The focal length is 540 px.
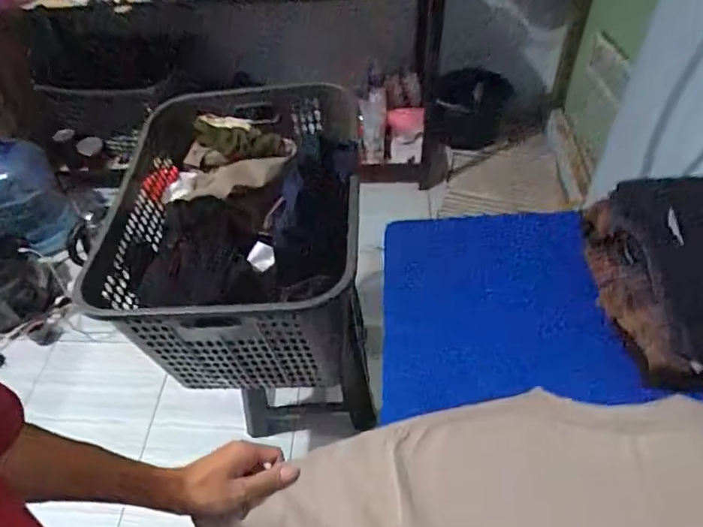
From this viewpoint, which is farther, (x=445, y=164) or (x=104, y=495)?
(x=445, y=164)

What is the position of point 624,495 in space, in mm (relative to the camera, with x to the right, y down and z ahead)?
(274, 234, 563)

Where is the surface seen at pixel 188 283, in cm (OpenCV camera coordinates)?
(-31.1, 3.8, 100.5)

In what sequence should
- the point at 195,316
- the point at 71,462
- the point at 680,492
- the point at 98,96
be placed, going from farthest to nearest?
1. the point at 98,96
2. the point at 195,316
3. the point at 680,492
4. the point at 71,462

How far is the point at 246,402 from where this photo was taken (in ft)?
4.332

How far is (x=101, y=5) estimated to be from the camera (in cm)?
169.5

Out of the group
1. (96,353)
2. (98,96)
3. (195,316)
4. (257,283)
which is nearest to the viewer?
(195,316)

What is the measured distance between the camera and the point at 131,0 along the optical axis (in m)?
1.615

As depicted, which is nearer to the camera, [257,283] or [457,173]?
[257,283]

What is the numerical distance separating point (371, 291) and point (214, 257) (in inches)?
32.53

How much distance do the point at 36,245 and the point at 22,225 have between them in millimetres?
82

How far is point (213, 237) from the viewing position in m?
0.962

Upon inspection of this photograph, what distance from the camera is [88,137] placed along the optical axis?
2.112m

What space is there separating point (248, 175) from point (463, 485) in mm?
655

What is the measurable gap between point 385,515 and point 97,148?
199.2 centimetres

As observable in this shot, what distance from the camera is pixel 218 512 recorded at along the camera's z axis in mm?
508

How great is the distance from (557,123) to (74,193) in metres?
1.899

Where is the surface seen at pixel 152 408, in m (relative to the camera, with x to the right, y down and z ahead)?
(-0.618, 0.449, 1.625)

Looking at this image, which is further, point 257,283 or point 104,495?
point 257,283

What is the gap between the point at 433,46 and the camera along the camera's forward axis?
5.395ft

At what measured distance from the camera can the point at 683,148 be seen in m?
1.145

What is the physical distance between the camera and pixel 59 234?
5.841 ft

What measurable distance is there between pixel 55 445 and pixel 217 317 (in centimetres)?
31.8
